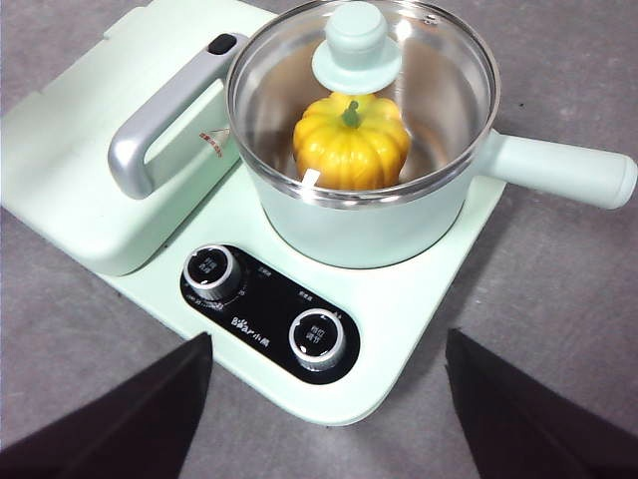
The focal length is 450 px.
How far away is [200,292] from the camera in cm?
29.3

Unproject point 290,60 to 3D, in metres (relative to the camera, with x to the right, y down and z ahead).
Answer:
(-0.024, -0.119, 0.301)

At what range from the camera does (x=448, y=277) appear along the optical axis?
0.30 m

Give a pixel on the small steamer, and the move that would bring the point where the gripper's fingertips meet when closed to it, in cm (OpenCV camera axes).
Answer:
(380, 230), offset (2.9, -3.4, 13.2)

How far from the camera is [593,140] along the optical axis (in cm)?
40.4

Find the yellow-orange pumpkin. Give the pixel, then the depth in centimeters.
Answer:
[351, 145], 29.2 centimeters

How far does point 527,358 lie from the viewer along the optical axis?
322mm

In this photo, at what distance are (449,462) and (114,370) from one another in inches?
9.85

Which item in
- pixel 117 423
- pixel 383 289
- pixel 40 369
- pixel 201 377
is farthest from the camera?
pixel 40 369

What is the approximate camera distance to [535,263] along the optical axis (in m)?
0.35

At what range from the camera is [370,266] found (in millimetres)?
303

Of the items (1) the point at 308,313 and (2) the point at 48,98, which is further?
(2) the point at 48,98

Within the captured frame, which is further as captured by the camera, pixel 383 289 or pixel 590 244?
pixel 590 244

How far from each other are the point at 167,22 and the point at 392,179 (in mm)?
254

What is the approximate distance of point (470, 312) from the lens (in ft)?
1.12

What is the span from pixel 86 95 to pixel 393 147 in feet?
0.82

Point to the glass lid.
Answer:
(439, 90)

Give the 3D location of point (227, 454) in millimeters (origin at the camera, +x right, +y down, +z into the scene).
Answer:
(-68, 148, 308)

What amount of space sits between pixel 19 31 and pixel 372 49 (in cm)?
54.2

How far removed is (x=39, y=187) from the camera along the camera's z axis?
1.048 feet
